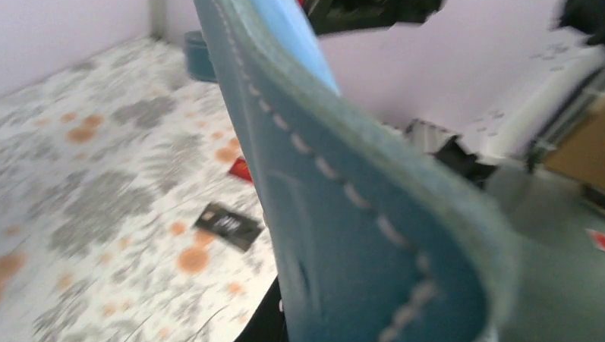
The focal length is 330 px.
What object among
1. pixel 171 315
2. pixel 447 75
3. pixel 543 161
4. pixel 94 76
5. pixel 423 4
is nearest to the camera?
pixel 423 4

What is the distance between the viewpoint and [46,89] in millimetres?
605

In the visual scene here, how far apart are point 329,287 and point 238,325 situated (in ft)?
1.22

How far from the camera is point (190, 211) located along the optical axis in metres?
0.49

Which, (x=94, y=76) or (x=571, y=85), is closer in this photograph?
(x=571, y=85)

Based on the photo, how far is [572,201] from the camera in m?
0.75

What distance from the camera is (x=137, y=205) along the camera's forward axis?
1.565ft

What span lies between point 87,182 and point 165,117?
196 millimetres

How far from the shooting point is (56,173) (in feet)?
1.58

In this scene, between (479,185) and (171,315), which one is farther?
(479,185)

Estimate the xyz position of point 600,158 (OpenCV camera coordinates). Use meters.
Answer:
(0.707, -0.031, 0.763)

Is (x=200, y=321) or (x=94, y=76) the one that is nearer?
(x=200, y=321)

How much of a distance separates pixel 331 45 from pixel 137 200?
1.833 ft

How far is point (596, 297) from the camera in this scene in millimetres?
553

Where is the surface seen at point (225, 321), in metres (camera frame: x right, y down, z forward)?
(-0.091, 0.179, 0.392)

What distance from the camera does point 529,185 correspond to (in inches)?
29.71

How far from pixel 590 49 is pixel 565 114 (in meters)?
0.43

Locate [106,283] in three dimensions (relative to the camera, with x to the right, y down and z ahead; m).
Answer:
(-0.232, 0.134, 0.389)

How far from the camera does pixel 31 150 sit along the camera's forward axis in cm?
50.0

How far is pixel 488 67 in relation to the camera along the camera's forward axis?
28.74 inches

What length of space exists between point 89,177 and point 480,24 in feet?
2.58

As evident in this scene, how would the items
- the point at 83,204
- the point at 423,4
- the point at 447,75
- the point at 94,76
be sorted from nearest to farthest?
the point at 423,4 < the point at 83,204 < the point at 94,76 < the point at 447,75

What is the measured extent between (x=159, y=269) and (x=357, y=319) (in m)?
0.41
